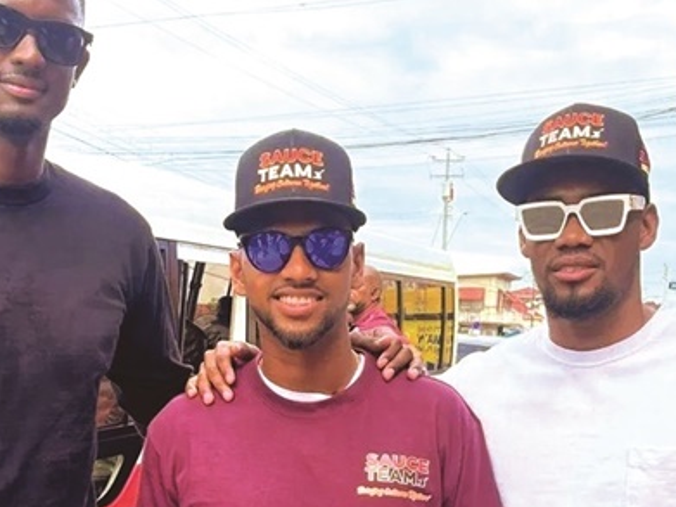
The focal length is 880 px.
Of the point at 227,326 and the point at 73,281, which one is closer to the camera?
the point at 73,281

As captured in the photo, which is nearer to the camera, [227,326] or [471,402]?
[471,402]

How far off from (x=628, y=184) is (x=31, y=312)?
4.53 feet

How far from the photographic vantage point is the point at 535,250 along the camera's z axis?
6.91 ft

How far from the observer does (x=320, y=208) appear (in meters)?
1.93

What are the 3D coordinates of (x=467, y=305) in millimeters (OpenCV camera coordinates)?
(6862, 2757, 47674)

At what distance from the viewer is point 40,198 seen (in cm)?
194

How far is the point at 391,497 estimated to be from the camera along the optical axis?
1761mm

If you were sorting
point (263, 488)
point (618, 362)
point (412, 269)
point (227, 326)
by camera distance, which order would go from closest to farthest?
point (263, 488)
point (618, 362)
point (227, 326)
point (412, 269)

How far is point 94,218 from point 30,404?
458 millimetres

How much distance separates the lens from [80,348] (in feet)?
6.24

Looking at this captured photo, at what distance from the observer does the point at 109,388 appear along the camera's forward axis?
3402 millimetres

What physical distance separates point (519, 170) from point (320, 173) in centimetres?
50

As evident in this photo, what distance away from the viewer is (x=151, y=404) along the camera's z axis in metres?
2.42

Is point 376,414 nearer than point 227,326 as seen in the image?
Yes

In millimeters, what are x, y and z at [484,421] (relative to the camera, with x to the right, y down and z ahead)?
(344, 395, 2119)

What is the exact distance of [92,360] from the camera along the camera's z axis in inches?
76.1

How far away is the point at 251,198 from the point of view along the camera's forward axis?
1.94m

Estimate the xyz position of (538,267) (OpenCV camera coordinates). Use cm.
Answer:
(47, 3, 213)

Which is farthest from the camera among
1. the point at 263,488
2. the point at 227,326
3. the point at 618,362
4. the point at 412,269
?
the point at 412,269

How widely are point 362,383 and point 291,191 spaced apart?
44 cm

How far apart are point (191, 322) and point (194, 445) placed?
4.22m

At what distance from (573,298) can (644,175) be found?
0.34 m
